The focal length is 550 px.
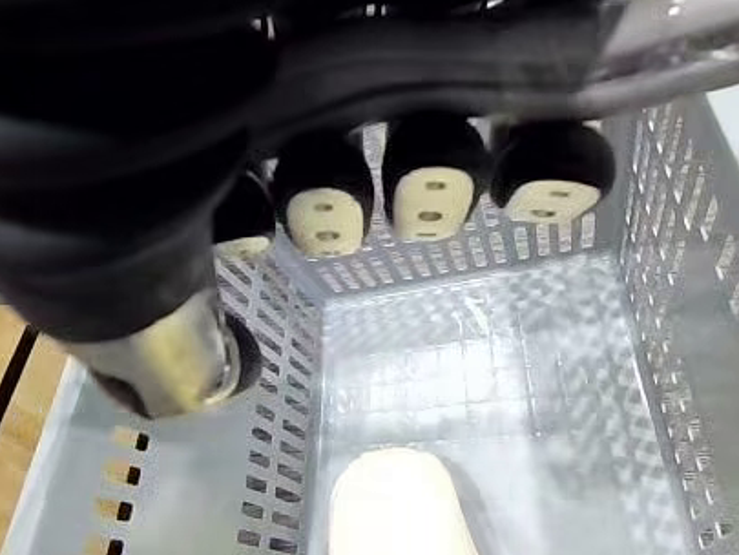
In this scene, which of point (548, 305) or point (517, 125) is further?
point (548, 305)

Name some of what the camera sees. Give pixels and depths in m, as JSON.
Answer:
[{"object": "basket", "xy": [699, 238], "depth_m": 0.221}]

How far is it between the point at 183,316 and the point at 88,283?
1.7cm

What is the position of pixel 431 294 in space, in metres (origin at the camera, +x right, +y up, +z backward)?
(0.045, -0.012, -0.411)

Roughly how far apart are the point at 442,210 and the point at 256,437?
0.870 feet

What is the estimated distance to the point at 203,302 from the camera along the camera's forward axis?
7.8cm

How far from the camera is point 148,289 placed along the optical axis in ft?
0.217

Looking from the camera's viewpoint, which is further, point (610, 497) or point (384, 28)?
point (610, 497)

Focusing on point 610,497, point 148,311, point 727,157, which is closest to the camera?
point 148,311

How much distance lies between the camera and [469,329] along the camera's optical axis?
0.390m

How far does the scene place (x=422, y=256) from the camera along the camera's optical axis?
0.395 metres

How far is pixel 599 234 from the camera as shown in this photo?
1.225 feet

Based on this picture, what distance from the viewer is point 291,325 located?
1.257 feet

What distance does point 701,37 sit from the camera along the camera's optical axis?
0.244 feet

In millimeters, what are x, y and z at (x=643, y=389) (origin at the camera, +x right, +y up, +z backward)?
(159, -65, -340)

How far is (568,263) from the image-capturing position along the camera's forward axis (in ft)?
1.288

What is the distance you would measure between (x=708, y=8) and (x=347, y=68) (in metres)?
0.046

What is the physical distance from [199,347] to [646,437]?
314 mm
